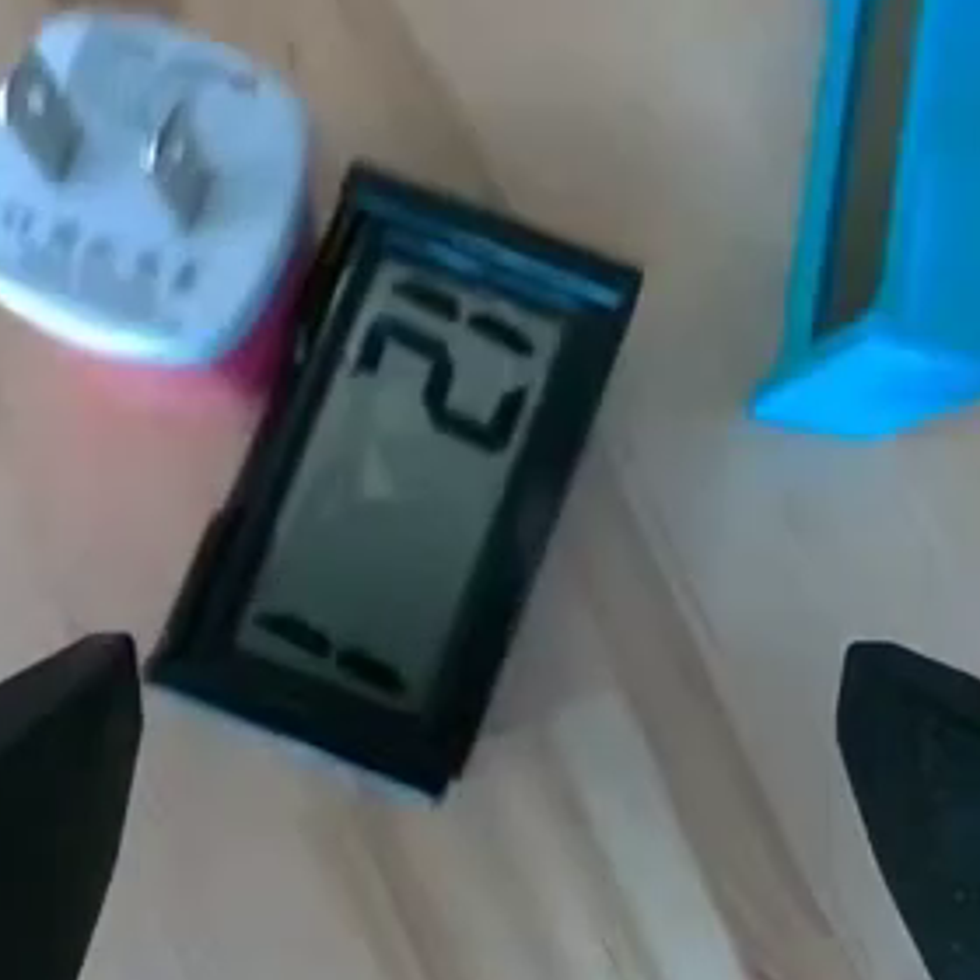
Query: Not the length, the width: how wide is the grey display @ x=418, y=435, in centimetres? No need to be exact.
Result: 2 cm.
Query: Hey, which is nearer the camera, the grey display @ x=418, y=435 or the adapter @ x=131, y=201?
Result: The adapter.
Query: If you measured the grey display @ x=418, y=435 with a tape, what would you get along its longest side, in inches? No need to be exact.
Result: 2 in.
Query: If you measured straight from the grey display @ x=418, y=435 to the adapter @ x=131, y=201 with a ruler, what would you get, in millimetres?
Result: 40 mm.
